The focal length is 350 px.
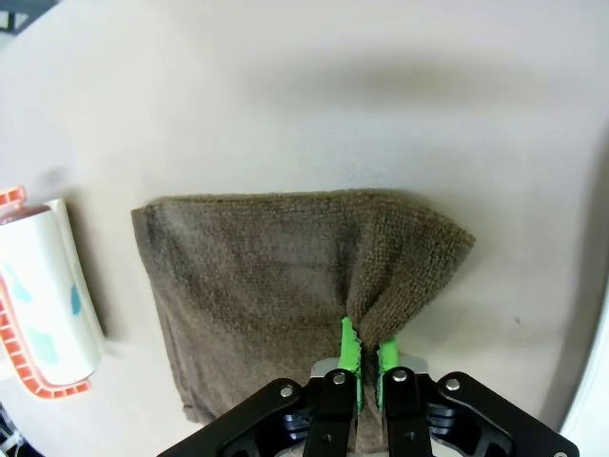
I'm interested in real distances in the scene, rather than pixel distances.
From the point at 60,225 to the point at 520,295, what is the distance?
0.247 m

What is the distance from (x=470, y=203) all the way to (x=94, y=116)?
197 millimetres

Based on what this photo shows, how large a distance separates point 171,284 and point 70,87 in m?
0.137

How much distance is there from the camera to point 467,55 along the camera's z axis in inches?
4.36

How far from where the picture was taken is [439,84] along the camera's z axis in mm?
118

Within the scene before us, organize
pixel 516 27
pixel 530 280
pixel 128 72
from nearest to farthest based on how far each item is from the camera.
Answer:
pixel 516 27 → pixel 530 280 → pixel 128 72

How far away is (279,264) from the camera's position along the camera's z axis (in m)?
0.152

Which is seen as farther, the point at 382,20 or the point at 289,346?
the point at 289,346

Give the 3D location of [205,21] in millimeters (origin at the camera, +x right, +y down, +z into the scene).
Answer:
(-44, -100, 134)

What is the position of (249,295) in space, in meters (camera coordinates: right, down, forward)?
(-0.023, 0.026, 0.159)

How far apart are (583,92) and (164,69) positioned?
190 millimetres

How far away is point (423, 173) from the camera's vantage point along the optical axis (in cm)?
12.9

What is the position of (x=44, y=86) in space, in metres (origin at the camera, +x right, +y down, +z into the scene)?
(-0.171, -0.102, 0.171)

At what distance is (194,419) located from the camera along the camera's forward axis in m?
0.208

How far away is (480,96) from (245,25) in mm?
102

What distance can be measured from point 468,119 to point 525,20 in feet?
0.174

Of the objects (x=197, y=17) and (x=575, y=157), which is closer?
(x=575, y=157)

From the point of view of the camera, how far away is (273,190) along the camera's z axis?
14.9cm

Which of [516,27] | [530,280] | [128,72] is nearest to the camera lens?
[516,27]

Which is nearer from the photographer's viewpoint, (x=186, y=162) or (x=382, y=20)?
(x=382, y=20)

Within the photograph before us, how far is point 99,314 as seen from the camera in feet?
0.685

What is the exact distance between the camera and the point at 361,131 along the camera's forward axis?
0.132m

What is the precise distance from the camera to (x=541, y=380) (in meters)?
0.136
